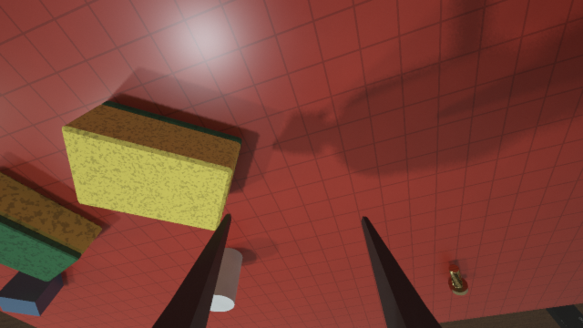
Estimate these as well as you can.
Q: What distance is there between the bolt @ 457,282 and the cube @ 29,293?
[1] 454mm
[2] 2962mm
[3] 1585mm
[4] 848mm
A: [1] 454mm
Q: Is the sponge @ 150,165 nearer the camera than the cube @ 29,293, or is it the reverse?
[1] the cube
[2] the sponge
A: [2] the sponge
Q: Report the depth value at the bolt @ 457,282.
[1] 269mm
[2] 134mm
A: [1] 269mm
